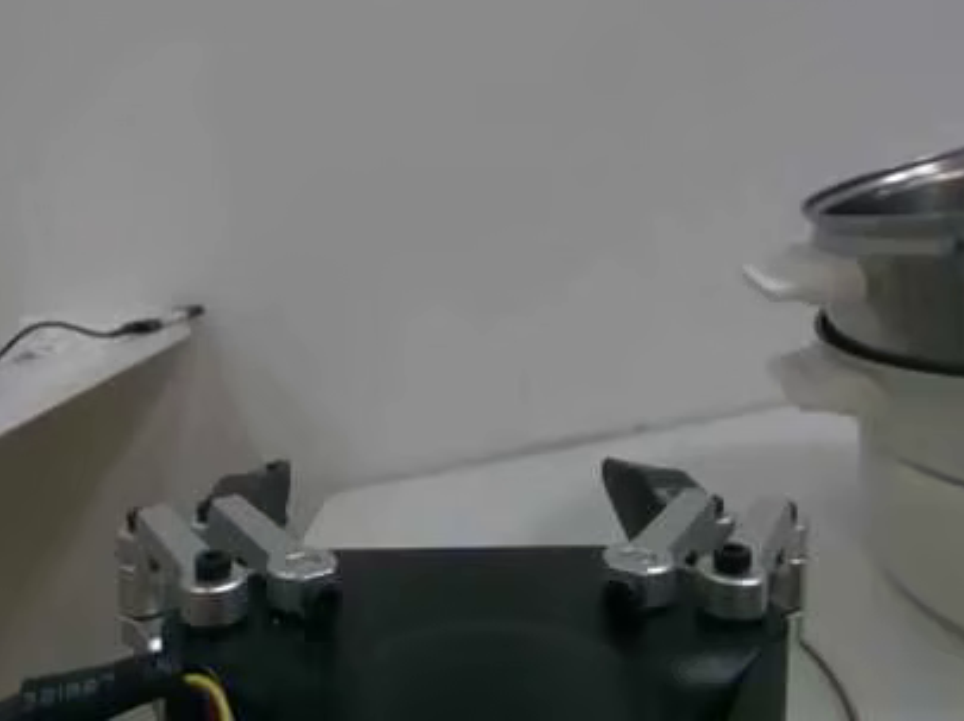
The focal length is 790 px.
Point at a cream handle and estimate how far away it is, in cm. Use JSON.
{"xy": [805, 274], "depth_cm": 39.8}
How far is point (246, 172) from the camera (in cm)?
77.9
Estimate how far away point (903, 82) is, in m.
0.69
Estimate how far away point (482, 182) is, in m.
0.75
